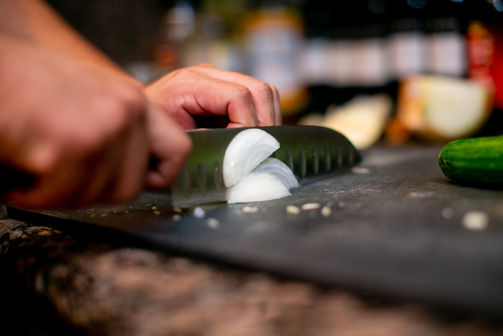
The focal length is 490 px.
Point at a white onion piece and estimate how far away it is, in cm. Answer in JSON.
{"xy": [257, 189], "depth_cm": 35.1}
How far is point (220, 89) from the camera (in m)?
0.418
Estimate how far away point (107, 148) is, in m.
0.238
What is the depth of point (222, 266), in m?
0.251
